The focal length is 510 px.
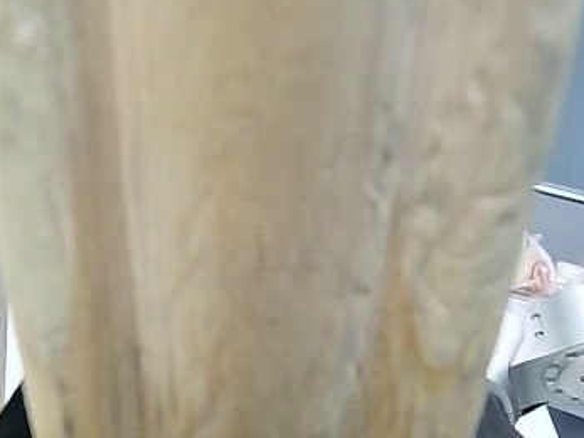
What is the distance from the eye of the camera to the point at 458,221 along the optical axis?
0.063m

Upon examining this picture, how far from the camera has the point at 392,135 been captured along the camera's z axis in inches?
2.47

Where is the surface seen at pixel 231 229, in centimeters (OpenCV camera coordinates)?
(-0.7, 0.1, 6.1)

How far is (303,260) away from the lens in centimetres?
6.1

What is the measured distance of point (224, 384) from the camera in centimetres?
6.0

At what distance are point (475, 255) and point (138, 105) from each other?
44mm

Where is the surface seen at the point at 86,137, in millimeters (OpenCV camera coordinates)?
(-24, -9, 61)

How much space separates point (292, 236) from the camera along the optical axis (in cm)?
6.1

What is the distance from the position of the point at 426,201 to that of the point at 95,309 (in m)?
0.042

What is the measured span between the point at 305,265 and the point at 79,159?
0.097 ft

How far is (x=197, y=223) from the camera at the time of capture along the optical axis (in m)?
0.061

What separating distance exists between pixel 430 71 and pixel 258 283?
31 mm

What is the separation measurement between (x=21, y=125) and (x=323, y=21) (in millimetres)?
37

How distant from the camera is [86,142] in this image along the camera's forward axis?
61mm

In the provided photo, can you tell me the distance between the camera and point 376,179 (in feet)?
0.204

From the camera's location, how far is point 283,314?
61mm

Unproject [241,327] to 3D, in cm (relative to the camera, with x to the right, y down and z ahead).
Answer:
(-0.6, 1.3, 6.1)
